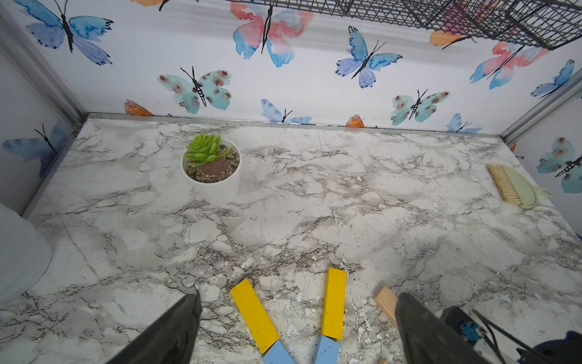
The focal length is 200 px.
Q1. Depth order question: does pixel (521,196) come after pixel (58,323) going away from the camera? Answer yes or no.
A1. Yes.

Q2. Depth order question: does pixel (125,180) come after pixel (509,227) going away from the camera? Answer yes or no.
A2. No.

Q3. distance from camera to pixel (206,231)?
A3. I'd estimate 353 mm.

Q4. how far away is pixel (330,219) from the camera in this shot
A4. 402 mm.

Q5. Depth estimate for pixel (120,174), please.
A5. Estimated at 380 mm.

